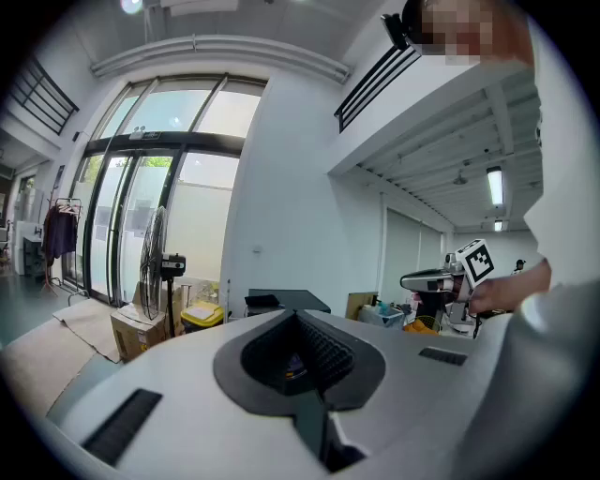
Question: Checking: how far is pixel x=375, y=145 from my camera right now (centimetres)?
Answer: 116.5

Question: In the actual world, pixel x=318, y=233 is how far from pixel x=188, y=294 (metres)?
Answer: 1.699

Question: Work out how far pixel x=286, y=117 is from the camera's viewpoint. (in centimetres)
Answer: 163.0

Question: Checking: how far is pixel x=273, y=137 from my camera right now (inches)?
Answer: 61.7

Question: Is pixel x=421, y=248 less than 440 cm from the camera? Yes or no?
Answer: Yes

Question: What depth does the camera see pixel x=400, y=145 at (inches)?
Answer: 52.1

